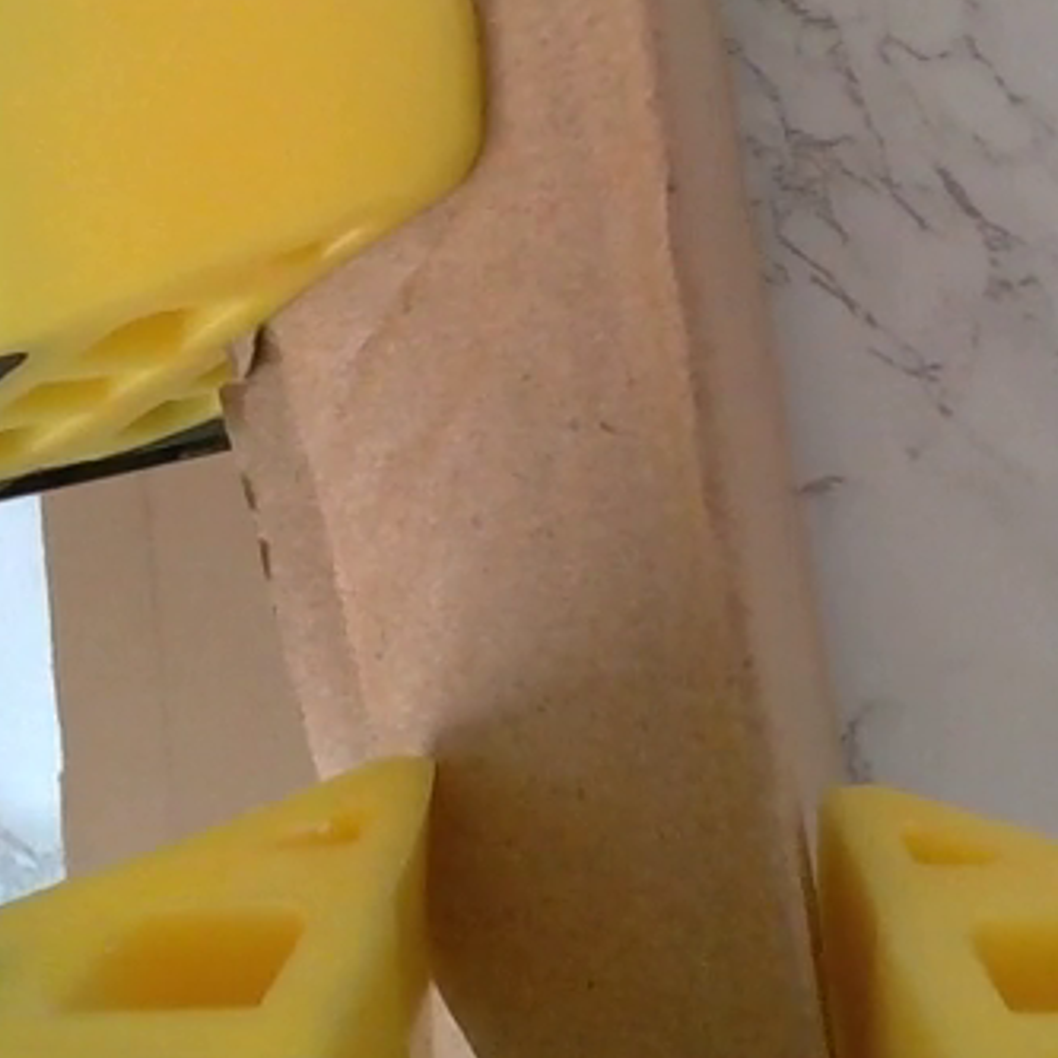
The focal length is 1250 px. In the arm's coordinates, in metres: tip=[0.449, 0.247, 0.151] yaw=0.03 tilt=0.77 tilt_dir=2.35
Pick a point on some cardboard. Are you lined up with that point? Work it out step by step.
Cardboard: at (506, 430)
Going straight down, the gripper lands at: (646, 836)
Gap right in the image ≈ -0.001 m
Gap up in the image ≈ 0.029 m
Image right, in the arm's axes = (cos(yaw), sin(yaw)) = (cos(0.03), sin(0.03)) = (1.000, 0.030)
Image up, in the arm's axes = (-sin(yaw), cos(yaw)) = (-0.030, 1.000)
Move = gap right × image right + gap up × image up = -0.001 × (1.000, 0.030) + 0.029 × (-0.030, 1.000) = (-0.002, 0.029) m
Target = tip + move = (0.449, 0.247) + (-0.002, 0.029) = (0.447, 0.276) m
Distance to move = √((-0.002)² + 0.029²) = 0.029 m
Lined up (within 0.02 m)? 0.029 ≥ 0.02, so no
